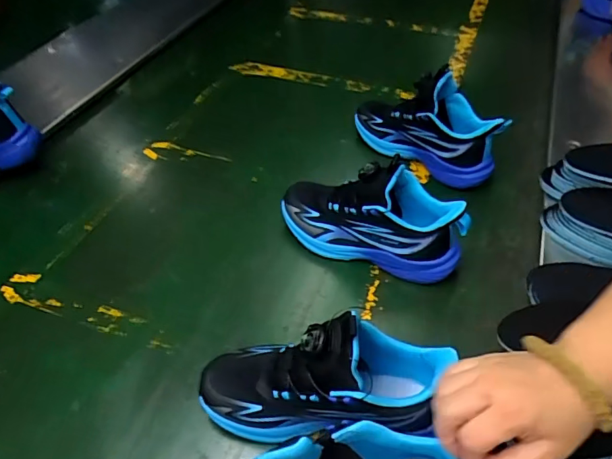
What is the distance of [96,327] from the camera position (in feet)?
1.763

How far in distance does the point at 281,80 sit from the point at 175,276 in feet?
1.639

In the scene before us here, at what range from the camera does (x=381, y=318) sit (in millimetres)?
545

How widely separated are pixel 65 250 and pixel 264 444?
0.373 meters

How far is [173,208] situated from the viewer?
66.0 cm

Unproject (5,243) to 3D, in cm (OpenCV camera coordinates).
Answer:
(-41.2, 1.9, 63.7)

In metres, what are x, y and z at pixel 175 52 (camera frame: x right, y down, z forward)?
(-0.267, -0.361, 0.948)

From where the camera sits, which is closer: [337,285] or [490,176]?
[337,285]

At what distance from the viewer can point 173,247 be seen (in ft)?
1.994

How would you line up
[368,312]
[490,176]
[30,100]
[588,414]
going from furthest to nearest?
1. [30,100]
2. [490,176]
3. [368,312]
4. [588,414]

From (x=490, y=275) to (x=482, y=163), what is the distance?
0.170 m

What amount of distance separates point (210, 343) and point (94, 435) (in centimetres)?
13.9

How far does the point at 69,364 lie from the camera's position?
505 mm

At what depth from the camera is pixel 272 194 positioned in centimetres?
69.0

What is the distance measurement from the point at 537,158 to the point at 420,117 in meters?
0.234

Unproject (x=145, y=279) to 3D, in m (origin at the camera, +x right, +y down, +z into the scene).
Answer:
(-0.199, 0.062, 0.576)

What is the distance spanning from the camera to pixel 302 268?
0.597 m

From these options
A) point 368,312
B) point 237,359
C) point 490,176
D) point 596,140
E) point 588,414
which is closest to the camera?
point 588,414

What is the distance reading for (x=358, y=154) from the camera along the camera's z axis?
30.22 inches

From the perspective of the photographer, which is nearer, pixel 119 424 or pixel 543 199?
pixel 119 424

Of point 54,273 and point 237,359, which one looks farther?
point 54,273

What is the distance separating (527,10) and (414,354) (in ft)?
4.089

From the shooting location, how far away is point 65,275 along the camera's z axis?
1.932ft
